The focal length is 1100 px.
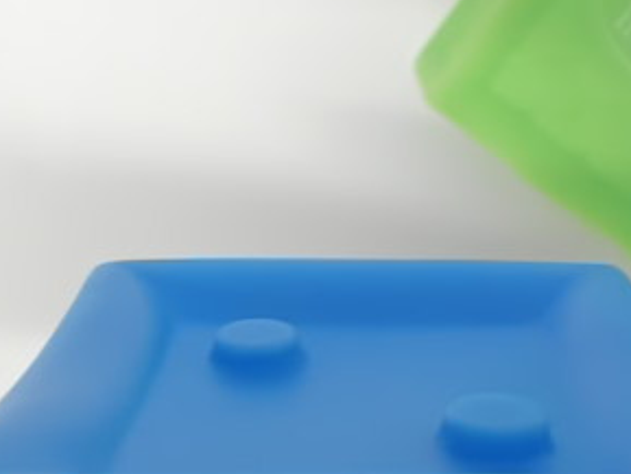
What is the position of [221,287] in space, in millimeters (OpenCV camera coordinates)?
(-9, 5, 105)

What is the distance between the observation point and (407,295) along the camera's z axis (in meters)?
0.104

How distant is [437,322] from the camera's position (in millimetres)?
103

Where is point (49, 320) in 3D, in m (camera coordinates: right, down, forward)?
(-0.055, 0.017, 0.232)

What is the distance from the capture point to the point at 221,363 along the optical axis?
0.299ft

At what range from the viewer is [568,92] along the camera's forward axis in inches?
6.43

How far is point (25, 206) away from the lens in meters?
0.226

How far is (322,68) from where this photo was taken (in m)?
0.216

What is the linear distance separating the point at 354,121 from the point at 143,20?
0.146 feet

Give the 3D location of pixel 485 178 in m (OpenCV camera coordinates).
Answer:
(0.034, -0.012, 0.220)

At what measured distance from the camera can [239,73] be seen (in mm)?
218

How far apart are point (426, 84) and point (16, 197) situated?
0.307 ft

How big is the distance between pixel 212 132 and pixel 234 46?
0.056ft

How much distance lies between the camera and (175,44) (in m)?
0.217

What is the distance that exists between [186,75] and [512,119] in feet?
0.254

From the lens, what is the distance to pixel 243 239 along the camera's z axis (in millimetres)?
225
